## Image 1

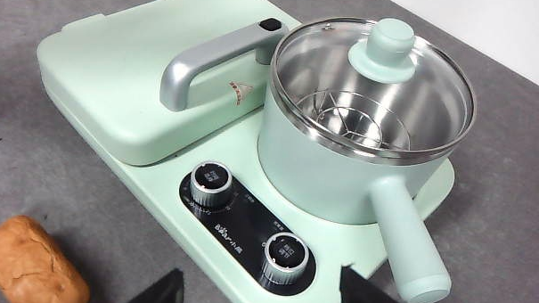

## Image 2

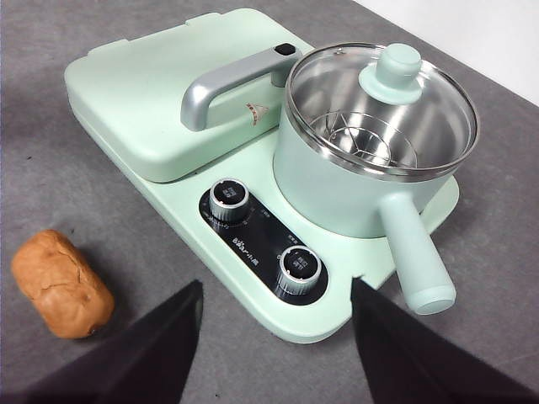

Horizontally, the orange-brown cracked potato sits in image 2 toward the left.
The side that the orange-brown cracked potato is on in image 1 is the left.
